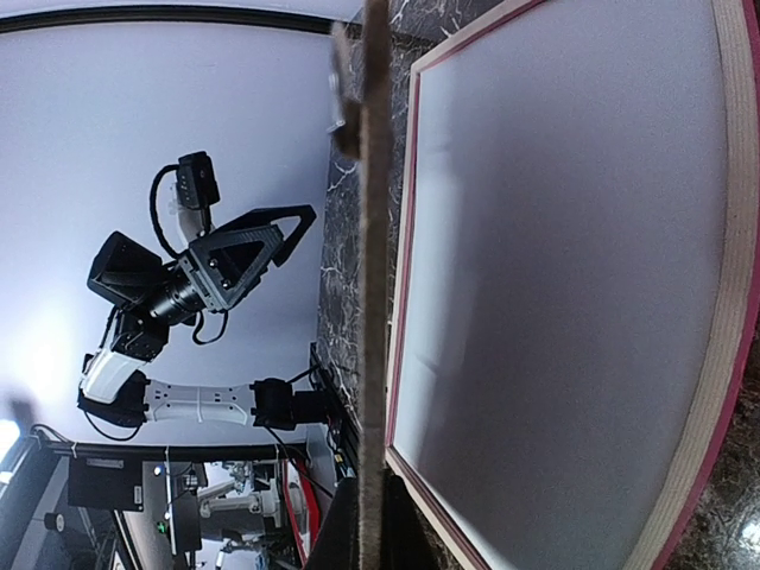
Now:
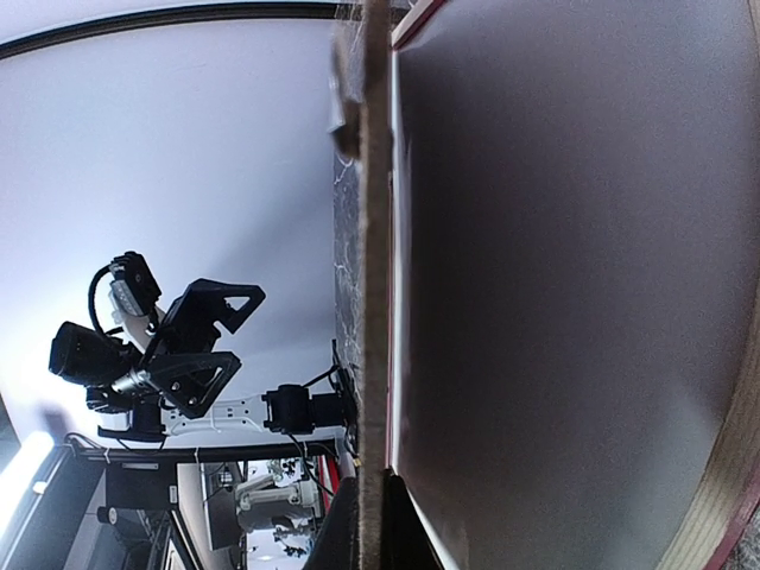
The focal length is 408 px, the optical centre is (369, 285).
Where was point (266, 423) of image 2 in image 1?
[253, 410]
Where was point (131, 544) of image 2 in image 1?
[75, 554]
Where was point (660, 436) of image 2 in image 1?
[671, 332]
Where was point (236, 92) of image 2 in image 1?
[241, 94]
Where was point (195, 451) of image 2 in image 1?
[165, 449]
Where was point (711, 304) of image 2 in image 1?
[697, 235]
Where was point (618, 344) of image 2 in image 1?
[633, 275]
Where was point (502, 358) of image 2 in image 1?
[530, 309]
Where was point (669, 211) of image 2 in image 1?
[666, 182]
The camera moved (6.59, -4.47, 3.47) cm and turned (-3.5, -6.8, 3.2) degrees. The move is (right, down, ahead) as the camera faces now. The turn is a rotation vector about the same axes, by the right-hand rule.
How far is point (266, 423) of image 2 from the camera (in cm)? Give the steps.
Same point in image 1: (253, 410)
Lens distortion: too large to triangulate
Depth by eye ≈ 65.4 cm
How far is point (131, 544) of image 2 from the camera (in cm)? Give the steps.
Same point in image 1: (75, 554)
Lens distortion: too large to triangulate
Depth by eye ≈ 325.8 cm
